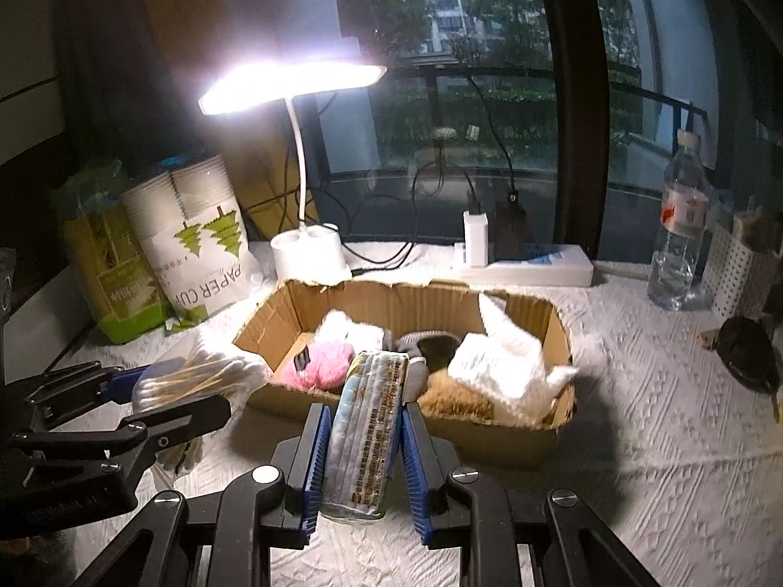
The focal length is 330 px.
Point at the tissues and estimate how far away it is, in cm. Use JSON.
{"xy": [368, 430], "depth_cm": 10.8}
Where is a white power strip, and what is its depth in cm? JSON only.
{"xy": [529, 270], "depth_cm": 37.1}
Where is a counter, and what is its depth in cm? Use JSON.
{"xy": [638, 430], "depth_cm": 19.5}
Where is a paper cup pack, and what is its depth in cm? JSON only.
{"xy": [195, 247], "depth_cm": 37.5}
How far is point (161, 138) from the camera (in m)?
0.399
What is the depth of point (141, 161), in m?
0.387
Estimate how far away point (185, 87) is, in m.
0.359
